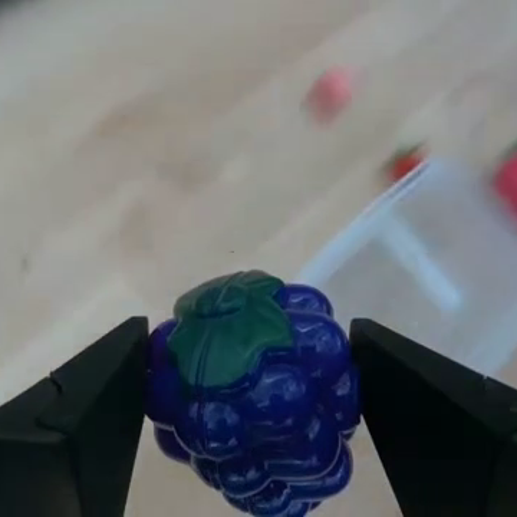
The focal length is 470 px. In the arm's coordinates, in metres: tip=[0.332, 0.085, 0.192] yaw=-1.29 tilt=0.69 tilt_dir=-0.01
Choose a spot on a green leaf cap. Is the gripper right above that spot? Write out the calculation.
Green leaf cap: pixel (233, 331)
Spot straight below the gripper: (257, 344)
Gap right in the image ≈ -0.010 m
Gap up in the image ≈ 0.001 m
Image right, in the arm's axes = (cos(yaw), sin(yaw)) = (cos(-1.29), sin(-1.29)) = (0.277, -0.961)
Image up, in the arm's axes = (-sin(yaw), cos(yaw)) = (0.961, 0.277)
Move = gap right × image right + gap up × image up = -0.010 × (0.277, -0.961) + 0.001 × (0.961, 0.277) = (-0.002, 0.010) m
New position = tip + move = (0.332, 0.085) + (-0.002, 0.010) = (0.330, 0.095) m
Distance to move = √((-0.002)² + 0.010²) = 0.010 m
Lined up (within 0.02 m)? 0.010 < 0.02, so yes
